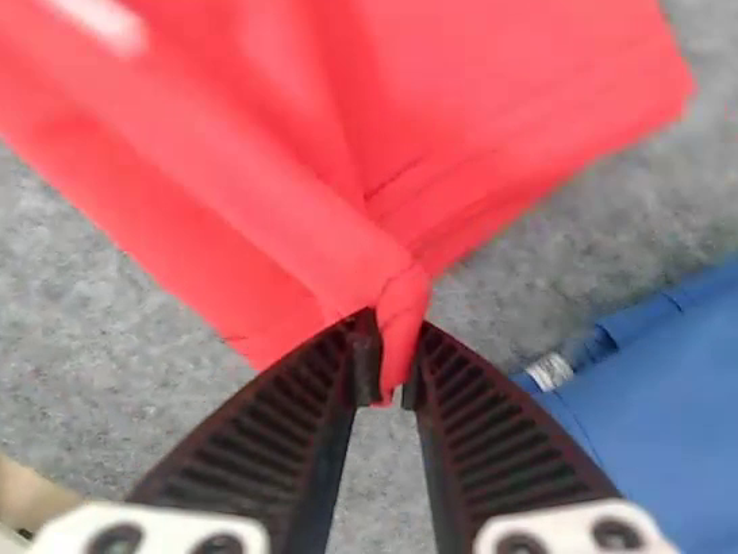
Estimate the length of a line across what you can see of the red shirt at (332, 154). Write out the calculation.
Physical size ≈ 14.7 cm
Opposite edges: (19, 154), (602, 154)
Size in the image = 602 - 19 = 583 px
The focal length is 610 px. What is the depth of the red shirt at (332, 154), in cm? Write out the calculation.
Depth = focal length * physical size / size in the image = 610 * 14.7 / 583 = 15.4 cm
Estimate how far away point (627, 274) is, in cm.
18.6
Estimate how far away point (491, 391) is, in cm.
10.4
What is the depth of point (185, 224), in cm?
16.5
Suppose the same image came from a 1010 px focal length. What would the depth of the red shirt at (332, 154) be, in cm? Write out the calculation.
Depth = focal length * physical size / size in the image = 1010 * 14.7 / 583 = 25.5 cm
